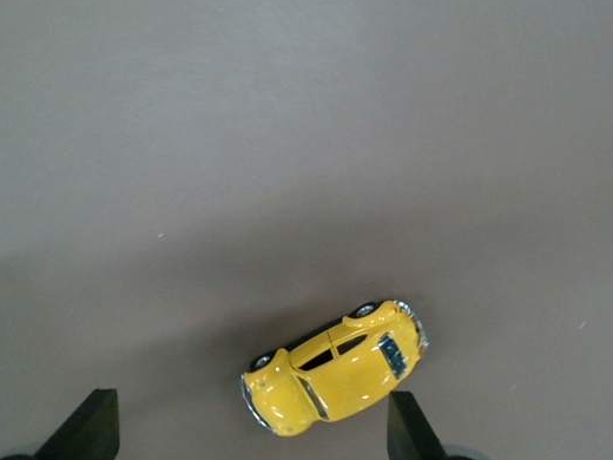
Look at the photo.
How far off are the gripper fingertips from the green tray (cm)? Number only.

can't see any green tray

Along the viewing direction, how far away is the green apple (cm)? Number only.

not in view

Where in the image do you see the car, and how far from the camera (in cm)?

column 334, row 366, 24.7 centimeters

